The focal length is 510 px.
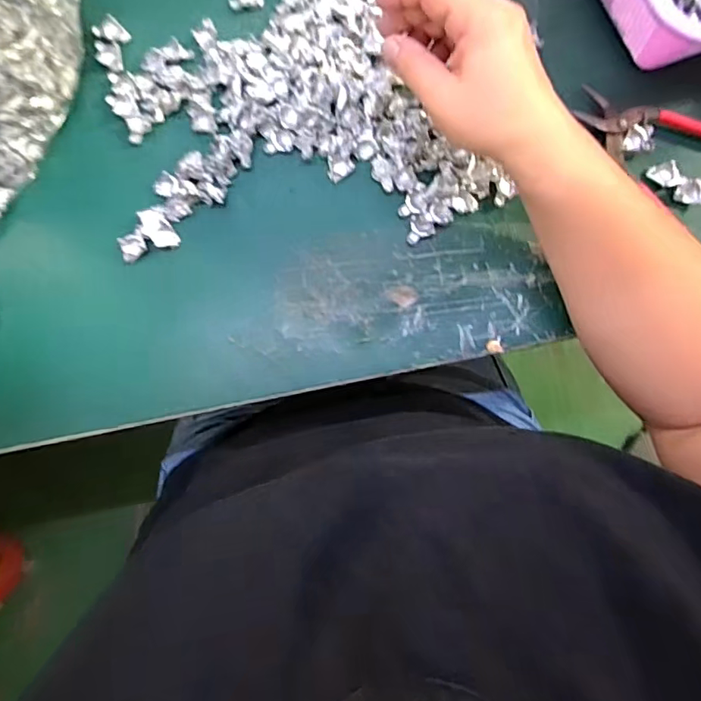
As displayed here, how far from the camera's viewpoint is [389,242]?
0.34m

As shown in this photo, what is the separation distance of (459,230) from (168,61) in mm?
242

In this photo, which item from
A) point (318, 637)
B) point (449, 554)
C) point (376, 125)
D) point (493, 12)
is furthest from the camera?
point (376, 125)

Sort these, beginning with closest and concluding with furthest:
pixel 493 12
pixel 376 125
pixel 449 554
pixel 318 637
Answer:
pixel 318 637, pixel 449 554, pixel 493 12, pixel 376 125

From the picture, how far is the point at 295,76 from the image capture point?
1.079 feet

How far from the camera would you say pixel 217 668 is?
6.99 inches

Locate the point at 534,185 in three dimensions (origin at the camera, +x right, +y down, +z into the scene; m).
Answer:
(0.099, -0.091, 0.266)

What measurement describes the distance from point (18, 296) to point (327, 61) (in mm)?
265

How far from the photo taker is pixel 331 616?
0.19m

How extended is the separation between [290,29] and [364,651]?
36.5 cm

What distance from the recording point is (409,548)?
210 millimetres

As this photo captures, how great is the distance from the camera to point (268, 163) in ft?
1.12

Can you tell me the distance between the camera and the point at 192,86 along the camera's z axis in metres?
0.34

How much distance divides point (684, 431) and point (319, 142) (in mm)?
286

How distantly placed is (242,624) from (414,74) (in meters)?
0.26

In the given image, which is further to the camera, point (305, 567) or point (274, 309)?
point (274, 309)

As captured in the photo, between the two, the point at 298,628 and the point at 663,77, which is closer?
the point at 298,628

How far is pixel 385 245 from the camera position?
340 millimetres

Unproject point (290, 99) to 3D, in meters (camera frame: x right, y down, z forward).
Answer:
(-0.042, -0.180, 0.340)

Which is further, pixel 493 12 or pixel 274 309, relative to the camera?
pixel 274 309

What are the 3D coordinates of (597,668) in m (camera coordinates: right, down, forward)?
(0.078, 0.098, 0.179)

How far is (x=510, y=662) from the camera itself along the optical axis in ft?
0.60

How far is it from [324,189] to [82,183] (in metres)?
0.17
